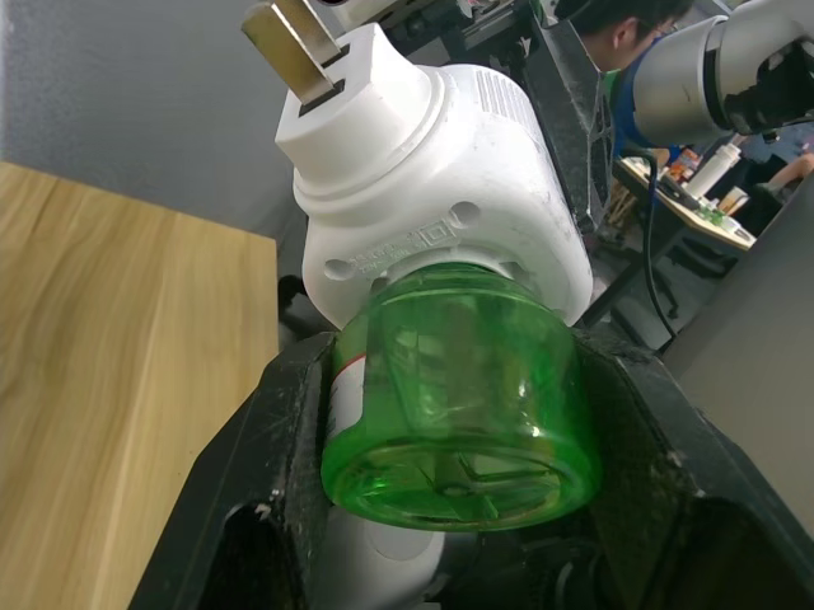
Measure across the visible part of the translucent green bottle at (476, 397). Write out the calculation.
Real size ≈ 3.7 cm
Endpoints: (331, 400), (583, 395)
Size in the image = √((583 - 331)² + (400 - 395)²) = 252 px
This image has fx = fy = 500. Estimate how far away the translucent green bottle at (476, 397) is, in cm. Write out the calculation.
Distance from the camera = focal length · real size / size in the image = 500 · 3.7 / 252 = 7.3 cm
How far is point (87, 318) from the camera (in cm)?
36.9
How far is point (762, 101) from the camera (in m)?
0.25
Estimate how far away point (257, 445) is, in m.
0.06
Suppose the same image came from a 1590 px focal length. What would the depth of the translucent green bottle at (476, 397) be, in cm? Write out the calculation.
Distance from the camera = focal length · real size / size in the image = 1590 · 3.7 / 252 = 23.3 cm
